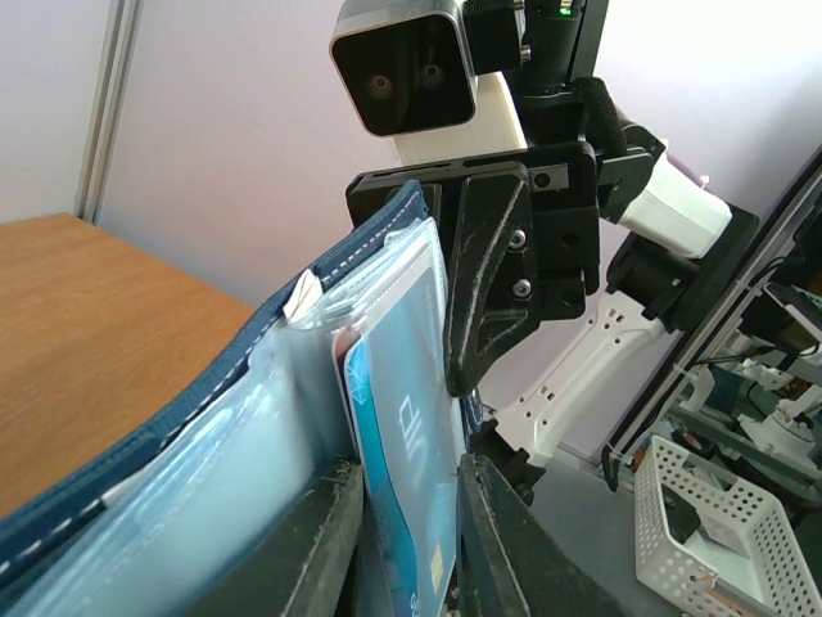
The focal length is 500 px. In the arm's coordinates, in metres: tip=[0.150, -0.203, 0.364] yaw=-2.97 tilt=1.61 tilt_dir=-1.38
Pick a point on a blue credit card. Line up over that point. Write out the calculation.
Blue credit card: pixel (403, 410)
Where the gripper would land: (397, 506)
Offset right in the picture ≈ -0.004 m
Offset up in the picture ≈ 0.018 m
Picture right, in the arm's axes = (cos(yaw), sin(yaw)) = (cos(-2.97), sin(-2.97)) = (-0.985, -0.171)
Picture up, in the arm's axes = (-sin(yaw), cos(yaw)) = (0.171, -0.985)
Move = offset right × picture right + offset up × picture up = -0.004 × (-0.985, -0.171) + 0.018 × (0.171, -0.985) = (0.007, -0.017) m
New position = tip + move = (0.150, -0.203) + (0.007, -0.017) = (0.157, -0.220) m
Distance to move = √(0.007² + (-0.017)²) = 0.018 m
Lined up before moving (within 0.02 m)? 0.018 < 0.02, so yes
